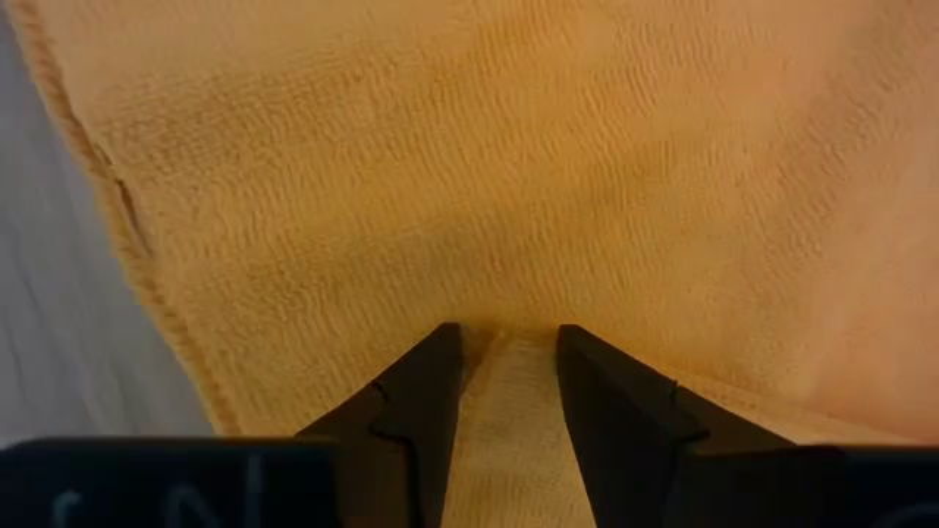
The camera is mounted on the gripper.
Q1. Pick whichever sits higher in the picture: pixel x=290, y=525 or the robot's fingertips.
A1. the robot's fingertips

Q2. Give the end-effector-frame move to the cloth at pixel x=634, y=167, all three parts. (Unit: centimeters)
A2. right 2.6 centimetres, up 4.0 centimetres, forward 1.1 centimetres

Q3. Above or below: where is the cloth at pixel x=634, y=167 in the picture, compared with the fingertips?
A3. above

